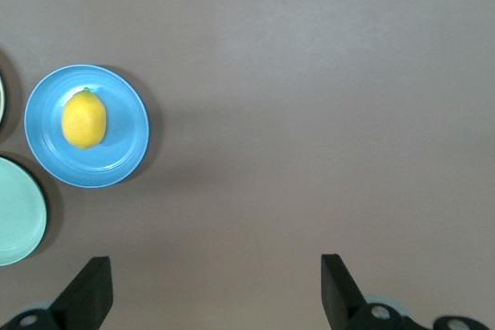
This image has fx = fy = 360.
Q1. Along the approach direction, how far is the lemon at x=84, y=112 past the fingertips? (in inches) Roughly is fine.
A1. Still 14 inches.

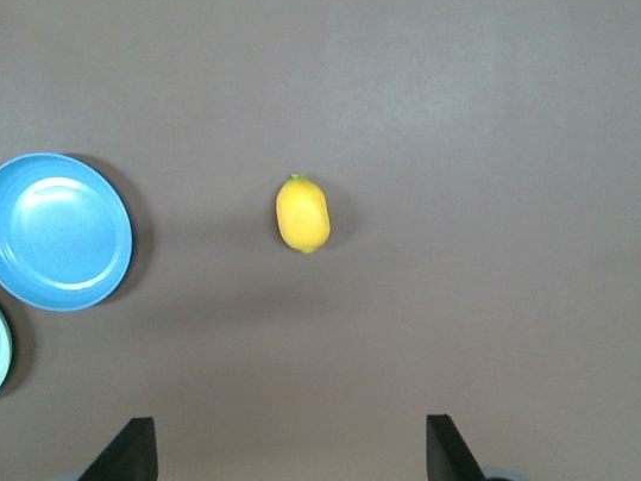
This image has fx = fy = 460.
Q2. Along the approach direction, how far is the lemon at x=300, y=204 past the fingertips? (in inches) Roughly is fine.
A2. Still 14 inches.

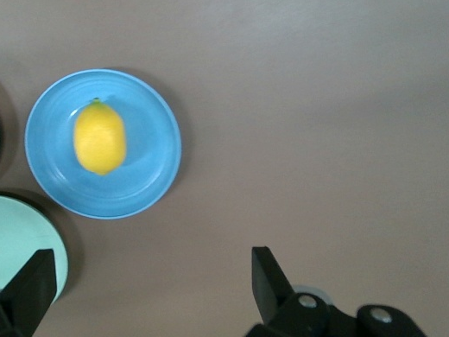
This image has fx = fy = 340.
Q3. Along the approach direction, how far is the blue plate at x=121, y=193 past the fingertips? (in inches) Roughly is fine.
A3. Still 11 inches.

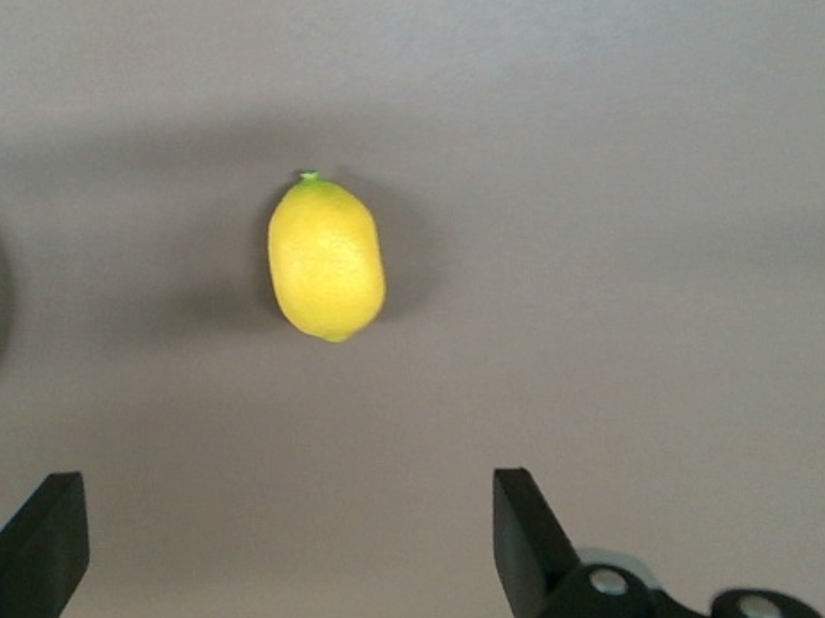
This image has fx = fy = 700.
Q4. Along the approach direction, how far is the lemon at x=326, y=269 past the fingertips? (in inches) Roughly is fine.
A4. Still 7 inches.

